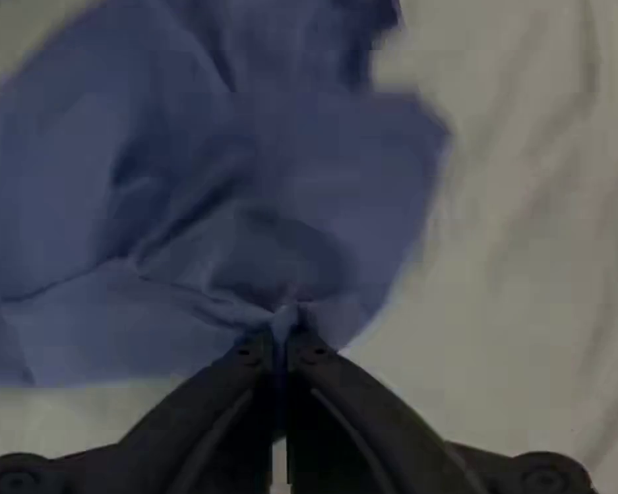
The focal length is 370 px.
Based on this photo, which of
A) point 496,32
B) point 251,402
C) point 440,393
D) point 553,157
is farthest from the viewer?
point 496,32

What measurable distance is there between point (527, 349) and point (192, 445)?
6.17 inches

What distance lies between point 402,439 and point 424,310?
110 millimetres

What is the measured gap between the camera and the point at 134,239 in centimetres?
18.8

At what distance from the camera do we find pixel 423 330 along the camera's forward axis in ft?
0.55

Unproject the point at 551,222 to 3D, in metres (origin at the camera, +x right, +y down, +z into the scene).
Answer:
(0.129, -0.008, 0.174)

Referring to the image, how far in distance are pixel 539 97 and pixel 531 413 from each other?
18.1cm

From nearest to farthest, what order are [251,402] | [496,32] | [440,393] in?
1. [251,402]
2. [440,393]
3. [496,32]

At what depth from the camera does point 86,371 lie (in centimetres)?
17.3

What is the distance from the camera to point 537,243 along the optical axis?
0.565 ft

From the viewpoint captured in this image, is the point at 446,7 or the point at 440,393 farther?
the point at 446,7

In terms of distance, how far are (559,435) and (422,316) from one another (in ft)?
0.32

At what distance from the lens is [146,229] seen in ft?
0.62

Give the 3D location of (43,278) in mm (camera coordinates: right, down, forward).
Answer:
(-159, 26, 190)

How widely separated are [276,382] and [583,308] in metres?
0.16

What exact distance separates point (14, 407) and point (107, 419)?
0.08m

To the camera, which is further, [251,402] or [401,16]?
[401,16]

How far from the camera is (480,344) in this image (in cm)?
16.3

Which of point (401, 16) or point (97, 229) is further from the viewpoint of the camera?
point (401, 16)

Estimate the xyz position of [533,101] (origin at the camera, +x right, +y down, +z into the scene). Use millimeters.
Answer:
(143, -84, 196)

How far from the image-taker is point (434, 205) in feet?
0.61

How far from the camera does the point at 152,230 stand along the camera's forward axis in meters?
0.19

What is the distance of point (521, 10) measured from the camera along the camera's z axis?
22.0 centimetres
